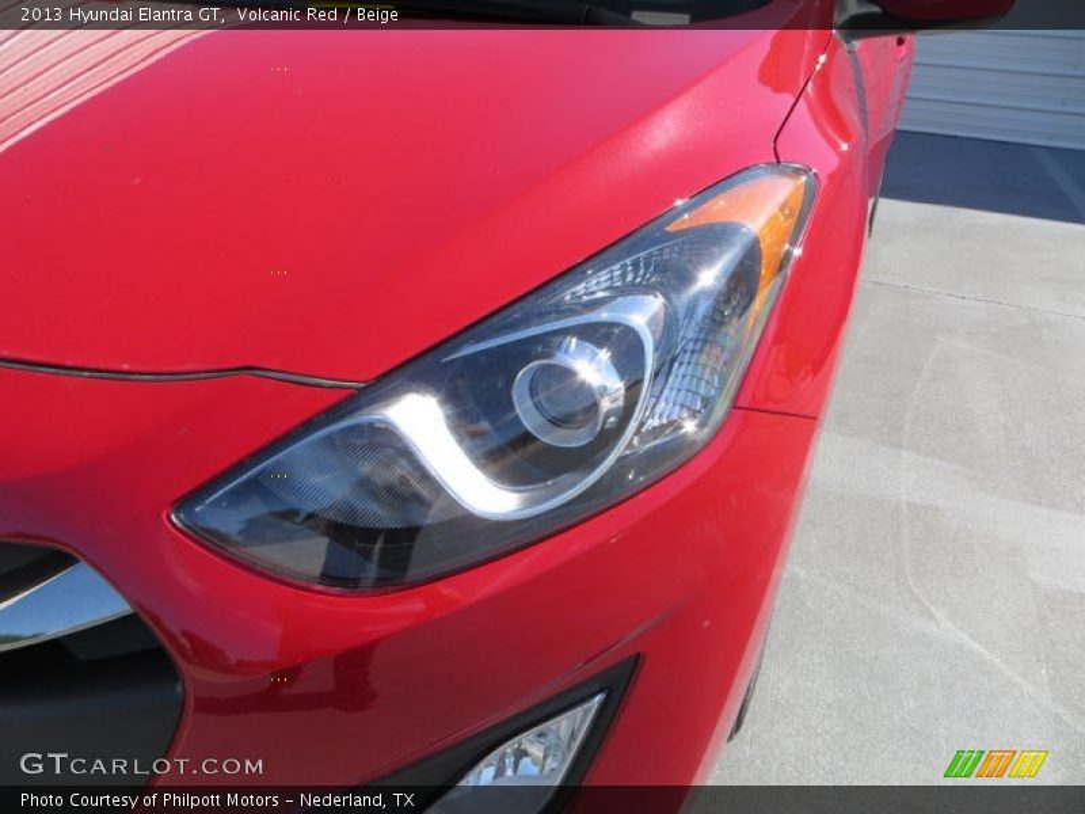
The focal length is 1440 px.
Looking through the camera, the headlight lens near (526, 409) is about 46.4 inches away.
